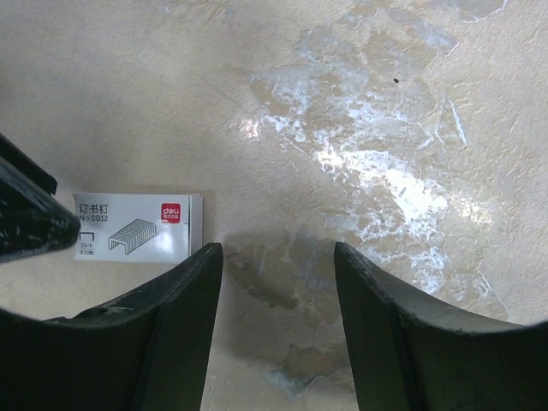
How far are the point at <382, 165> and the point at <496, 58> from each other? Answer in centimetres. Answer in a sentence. The real-world distance between the point at <382, 165> and the point at <496, 58> is approximately 7cm.
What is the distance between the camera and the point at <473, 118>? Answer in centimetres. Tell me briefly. The point at <473, 118> is at a depth of 14cm.
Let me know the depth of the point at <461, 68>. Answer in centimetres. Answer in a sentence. Judging by eye, the point at <461, 68> is 14cm from the camera.
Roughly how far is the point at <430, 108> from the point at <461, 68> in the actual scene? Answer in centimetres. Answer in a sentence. The distance separating the point at <430, 108> and the point at <461, 68> is roughly 2cm.
